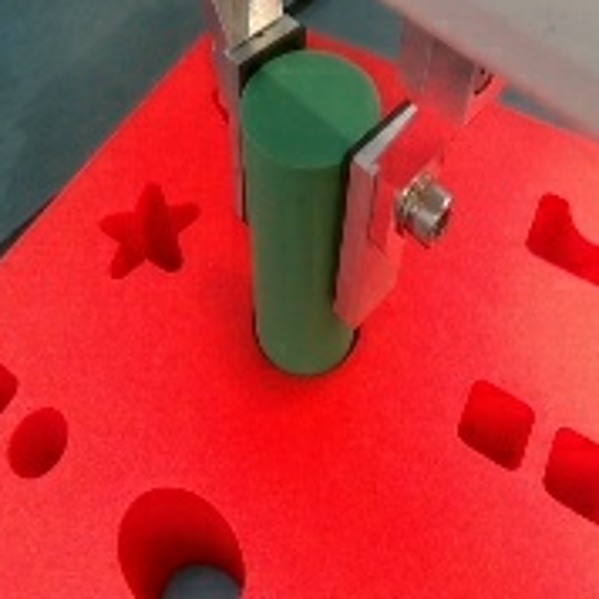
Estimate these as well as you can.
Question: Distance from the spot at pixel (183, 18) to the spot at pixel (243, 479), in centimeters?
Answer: 23.2 centimeters

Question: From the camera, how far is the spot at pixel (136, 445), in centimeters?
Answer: 15.0 centimeters

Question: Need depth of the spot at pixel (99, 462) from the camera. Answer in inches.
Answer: 5.8 inches

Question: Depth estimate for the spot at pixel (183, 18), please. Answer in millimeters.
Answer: 308 millimeters

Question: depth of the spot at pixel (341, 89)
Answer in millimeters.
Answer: 126 millimeters

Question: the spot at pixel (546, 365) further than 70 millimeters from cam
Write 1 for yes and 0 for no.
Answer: 1

